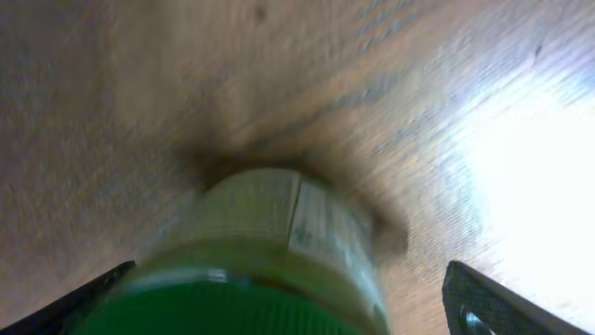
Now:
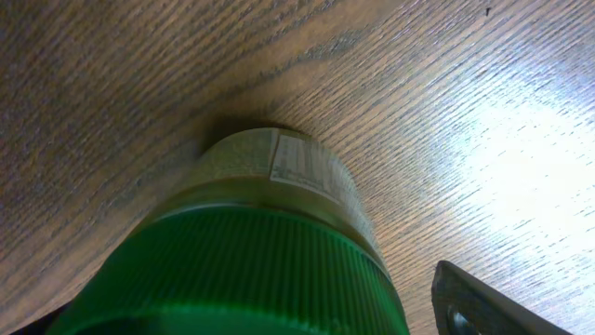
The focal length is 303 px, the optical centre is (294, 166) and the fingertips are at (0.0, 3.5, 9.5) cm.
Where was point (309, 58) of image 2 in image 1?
[340, 106]
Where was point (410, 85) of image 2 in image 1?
[451, 130]
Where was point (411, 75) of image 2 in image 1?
[452, 120]
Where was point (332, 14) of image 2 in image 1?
[365, 61]
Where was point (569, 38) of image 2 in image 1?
out of view
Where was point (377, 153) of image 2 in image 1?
[415, 201]
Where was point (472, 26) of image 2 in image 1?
[520, 67]
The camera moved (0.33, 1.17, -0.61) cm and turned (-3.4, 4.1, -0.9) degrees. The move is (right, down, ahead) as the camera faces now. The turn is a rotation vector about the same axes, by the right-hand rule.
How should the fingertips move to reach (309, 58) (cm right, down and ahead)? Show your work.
Match in image 1: (340, 106)
Lens distortion: small
Corrected for the turn = (340, 106) rotated by (3.4, -4.1, 0.9) degrees = (320, 88)
Disparity in y = 88 - 58 = 30 px
Pixels from centre = 88 - 166 = -78 px
Depth = (focal length * move down - pixels from centre * move ahead) / disparity = (303 * 1.17 - (-78) * (-0.61)) / 30 = (354.51 - 47.58) / 30 = 306.93 / 30 = 10.2 cm
Right of the camera = (x - centre x) * depth / focal length = (309 - 294) * 10.2 / 303 = 0.5 cm
Down from the camera = (y - centre y) * depth / focal length = (58 - 166) * 10.2 / 303 = -3.6 cm
From the fingertips = (right, down, depth) - fingertips = (0.5, -3.6, 10.2) - (0.0, 3.5, 9.5) = (0.5, -7.1, 0.7) cm
Is that point where the fingertips would close? no
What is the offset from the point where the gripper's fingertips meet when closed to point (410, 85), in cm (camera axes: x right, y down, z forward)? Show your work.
Match in image 1: (451, 130)
Lens distortion: small
Corrected for the turn = (451, 130) rotated by (3.4, -4.1, 0.9) degrees = (426, 115)
Disparity in y = 115 - 85 = 30 px
Pixels from centre = 115 - 166 = -51 px
Depth = (focal length * move down - pixels from centre * move ahead) / disparity = (303 * 1.17 - (-51) * (-0.61)) / 30 = (354.51 - 31.11) / 30 = 323.4 / 30 = 10.8 cm
Right of the camera = (x - centre x) * depth / focal length = (410 - 294) * 10.8 / 303 = 4.1 cm
Down from the camera = (y - centre y) * depth / focal length = (85 - 166) * 10.8 / 303 = -2.9 cm
From the fingertips = (right, down, depth) - fingertips = (4.1, -2.9, 10.8) - (0.0, 3.5, 9.5) = (4.1, -6.4, 1.3) cm
Is that point where the fingertips would close? no
